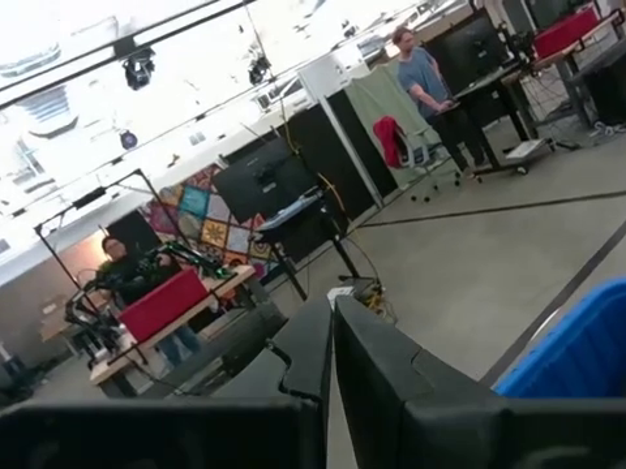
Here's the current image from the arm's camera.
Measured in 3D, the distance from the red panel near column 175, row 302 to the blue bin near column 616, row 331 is 94.4 in.
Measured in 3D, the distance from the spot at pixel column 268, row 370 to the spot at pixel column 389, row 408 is 0.8 in.
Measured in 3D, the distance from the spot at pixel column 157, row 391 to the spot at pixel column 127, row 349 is 14.6 in.
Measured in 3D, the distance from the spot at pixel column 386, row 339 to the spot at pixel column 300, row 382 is 0.9 in.
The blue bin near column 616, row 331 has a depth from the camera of 23.4 in.
